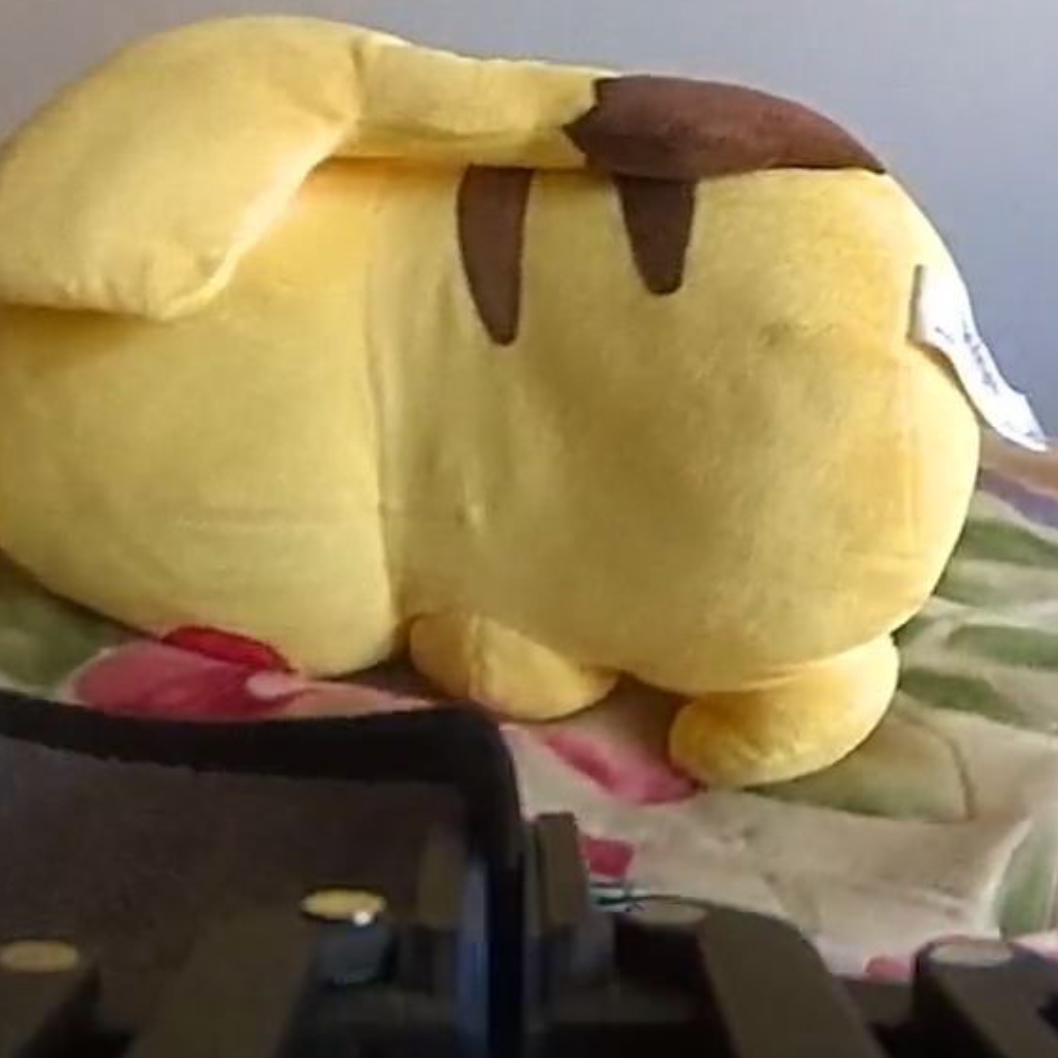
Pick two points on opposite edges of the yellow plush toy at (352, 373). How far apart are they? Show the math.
Actual size ≈ 22.0 cm
Edges: (297, 666), (415, 48)
Size in the image = √((415 - 297)² + (666 - 48)²) = 629 px
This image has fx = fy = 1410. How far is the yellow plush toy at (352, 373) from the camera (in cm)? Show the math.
Depth = focal length × actual size / size in the image = 1410 × 22.0 / 629 = 49.3 cm
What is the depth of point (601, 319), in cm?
44.5
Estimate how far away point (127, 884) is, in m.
0.173
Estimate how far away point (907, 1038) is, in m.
0.083
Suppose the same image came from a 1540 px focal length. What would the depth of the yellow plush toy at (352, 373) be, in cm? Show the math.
Depth = focal length × actual size / size in the image = 1540 × 22.0 / 629 = 53.9 cm
